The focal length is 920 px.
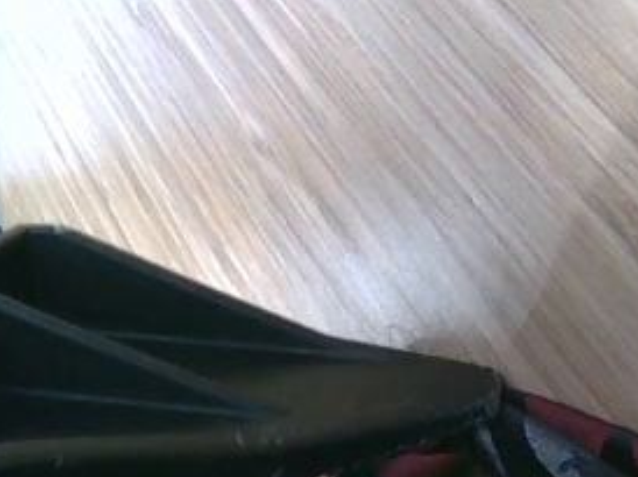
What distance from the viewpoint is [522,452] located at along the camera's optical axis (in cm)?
13.1

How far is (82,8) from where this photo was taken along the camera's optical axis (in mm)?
283

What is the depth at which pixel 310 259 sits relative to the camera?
7.55 inches

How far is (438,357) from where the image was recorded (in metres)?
0.145

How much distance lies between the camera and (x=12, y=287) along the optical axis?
151 mm

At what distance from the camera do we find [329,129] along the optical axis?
17.5 cm

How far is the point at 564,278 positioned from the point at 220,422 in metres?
0.052

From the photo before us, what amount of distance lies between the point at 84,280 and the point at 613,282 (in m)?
0.083

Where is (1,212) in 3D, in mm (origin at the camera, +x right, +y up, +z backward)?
(-147, 10, -453)

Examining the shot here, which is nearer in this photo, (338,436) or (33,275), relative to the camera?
(338,436)

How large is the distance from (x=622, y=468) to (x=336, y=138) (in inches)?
3.29

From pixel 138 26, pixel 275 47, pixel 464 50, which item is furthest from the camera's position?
pixel 138 26

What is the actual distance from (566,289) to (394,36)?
52 millimetres

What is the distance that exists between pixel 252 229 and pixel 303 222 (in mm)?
25

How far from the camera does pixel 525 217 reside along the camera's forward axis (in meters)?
0.131

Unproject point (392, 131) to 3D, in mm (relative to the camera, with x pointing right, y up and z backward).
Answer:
(13, 18, -157)

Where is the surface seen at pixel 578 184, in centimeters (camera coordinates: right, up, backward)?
(3.5, 0.7, -12.1)

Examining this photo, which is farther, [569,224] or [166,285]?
[166,285]

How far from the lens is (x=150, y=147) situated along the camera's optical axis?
26.0 centimetres

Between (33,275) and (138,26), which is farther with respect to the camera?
(138,26)

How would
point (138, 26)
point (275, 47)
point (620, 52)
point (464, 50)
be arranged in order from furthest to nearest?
point (138, 26)
point (275, 47)
point (464, 50)
point (620, 52)

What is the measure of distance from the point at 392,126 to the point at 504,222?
3.1cm

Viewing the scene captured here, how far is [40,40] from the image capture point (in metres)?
0.328
